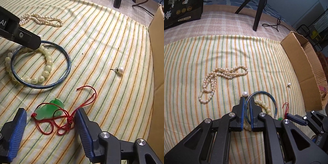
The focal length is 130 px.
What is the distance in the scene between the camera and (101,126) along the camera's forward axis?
0.124 meters

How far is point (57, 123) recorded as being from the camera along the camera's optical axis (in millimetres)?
118

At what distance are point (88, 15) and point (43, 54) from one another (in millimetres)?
116

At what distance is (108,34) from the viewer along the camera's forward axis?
0.189 meters

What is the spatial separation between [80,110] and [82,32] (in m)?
0.120

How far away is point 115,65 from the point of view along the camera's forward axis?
162mm

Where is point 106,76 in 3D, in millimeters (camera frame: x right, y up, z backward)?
(30, 6, -151)

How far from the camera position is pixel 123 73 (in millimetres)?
158

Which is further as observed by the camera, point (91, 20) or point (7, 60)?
point (91, 20)

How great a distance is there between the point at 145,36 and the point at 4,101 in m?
0.252

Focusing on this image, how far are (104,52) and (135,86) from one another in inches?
2.39

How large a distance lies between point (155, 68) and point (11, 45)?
21.0 centimetres

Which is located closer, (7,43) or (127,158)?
(127,158)

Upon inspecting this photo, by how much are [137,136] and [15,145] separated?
0.402ft

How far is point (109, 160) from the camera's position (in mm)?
60

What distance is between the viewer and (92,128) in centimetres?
9.1

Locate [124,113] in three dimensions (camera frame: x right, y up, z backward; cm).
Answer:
(5.0, -3.5, -13.4)

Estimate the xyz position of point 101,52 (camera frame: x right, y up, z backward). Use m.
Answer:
(0.027, 0.039, -0.168)

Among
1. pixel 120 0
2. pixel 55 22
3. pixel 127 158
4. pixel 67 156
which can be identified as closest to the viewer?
pixel 127 158

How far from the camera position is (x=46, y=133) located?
111mm

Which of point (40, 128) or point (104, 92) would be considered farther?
point (104, 92)

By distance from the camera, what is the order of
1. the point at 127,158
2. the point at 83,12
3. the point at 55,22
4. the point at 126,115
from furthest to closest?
1. the point at 83,12
2. the point at 55,22
3. the point at 126,115
4. the point at 127,158

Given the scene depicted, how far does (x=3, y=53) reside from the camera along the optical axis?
0.465 feet
